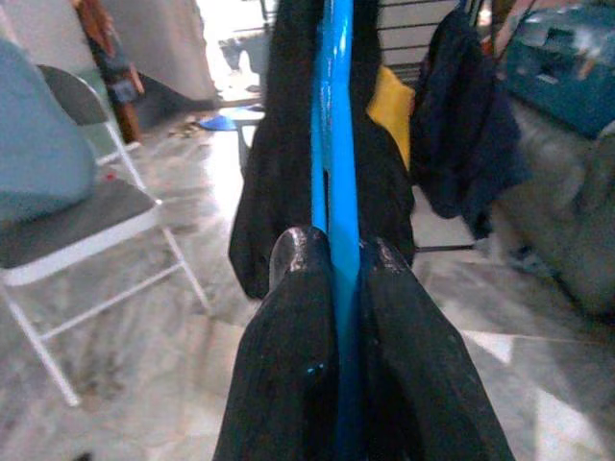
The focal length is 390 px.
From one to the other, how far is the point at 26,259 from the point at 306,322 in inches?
38.82

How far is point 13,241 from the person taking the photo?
2.949ft

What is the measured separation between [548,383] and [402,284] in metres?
1.045

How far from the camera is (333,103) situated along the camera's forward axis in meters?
0.109

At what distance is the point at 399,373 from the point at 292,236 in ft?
0.127

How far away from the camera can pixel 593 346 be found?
0.962m

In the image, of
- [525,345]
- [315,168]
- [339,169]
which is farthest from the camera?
[525,345]

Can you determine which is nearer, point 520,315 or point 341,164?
point 341,164

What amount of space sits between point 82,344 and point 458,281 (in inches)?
45.06

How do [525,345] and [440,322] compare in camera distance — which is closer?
[440,322]

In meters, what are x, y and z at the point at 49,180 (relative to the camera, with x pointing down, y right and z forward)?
(-0.131, -0.663, 0.987)

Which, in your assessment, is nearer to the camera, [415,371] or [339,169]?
[415,371]

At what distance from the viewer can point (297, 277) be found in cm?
7.3

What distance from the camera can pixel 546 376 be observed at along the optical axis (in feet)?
2.991

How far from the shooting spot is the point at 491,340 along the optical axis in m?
1.009

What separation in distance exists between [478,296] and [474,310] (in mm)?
64

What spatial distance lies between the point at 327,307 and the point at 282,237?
1.08 inches

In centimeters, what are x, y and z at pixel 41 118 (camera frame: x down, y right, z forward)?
(-28.4, -67.3, 97.3)

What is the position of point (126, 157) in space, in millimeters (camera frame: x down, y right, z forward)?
(-220, -541, 1148)

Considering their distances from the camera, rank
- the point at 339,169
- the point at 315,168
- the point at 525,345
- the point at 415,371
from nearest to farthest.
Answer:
the point at 415,371
the point at 339,169
the point at 315,168
the point at 525,345

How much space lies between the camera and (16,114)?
93.8cm

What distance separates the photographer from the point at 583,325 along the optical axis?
39.96 inches

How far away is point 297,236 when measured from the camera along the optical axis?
0.282 feet
